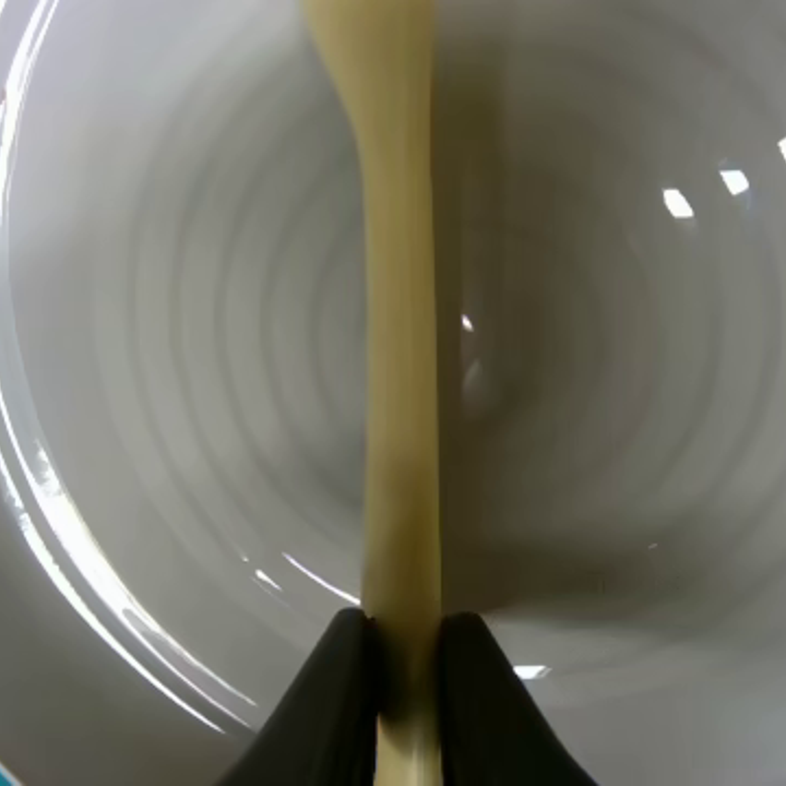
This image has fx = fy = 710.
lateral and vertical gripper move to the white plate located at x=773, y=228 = 45 mm to the right and 53 mm up
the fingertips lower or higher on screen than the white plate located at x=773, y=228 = lower
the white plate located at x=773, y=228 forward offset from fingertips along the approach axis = 15 mm
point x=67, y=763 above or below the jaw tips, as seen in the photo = below
